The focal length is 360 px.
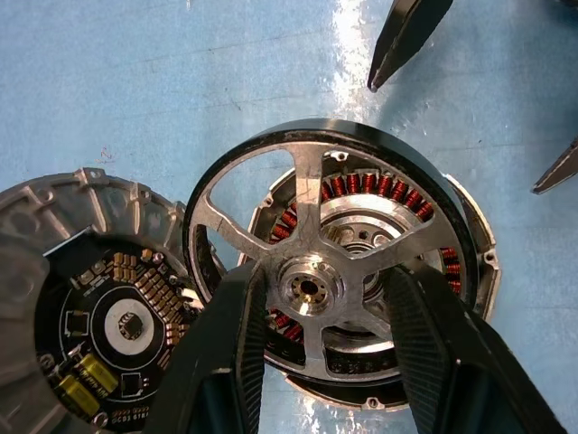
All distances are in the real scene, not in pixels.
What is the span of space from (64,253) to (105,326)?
2.2 centimetres

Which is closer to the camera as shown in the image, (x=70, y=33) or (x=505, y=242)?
(x=505, y=242)

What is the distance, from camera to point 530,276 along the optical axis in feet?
0.48

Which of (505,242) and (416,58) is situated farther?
(416,58)

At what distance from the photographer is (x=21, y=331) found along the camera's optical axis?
7.5 cm

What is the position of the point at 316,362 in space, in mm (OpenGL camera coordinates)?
(8, -44, -115)

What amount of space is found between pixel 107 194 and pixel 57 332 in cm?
4.3

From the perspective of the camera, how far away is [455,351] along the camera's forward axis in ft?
0.21

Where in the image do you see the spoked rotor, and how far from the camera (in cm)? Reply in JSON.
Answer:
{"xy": [308, 194], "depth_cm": 9.2}

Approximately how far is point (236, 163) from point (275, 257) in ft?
0.10

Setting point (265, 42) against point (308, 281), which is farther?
point (265, 42)

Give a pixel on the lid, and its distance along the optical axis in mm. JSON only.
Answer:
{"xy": [99, 207], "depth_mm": 103}

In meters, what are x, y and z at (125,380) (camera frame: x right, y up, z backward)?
(-0.044, -0.041, -0.093)

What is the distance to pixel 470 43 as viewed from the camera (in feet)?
0.55

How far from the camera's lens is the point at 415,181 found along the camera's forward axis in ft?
0.27

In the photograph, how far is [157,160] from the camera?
7.92 inches

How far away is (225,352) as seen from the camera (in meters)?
0.07

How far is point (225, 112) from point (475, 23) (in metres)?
0.13

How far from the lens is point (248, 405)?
7.4 centimetres
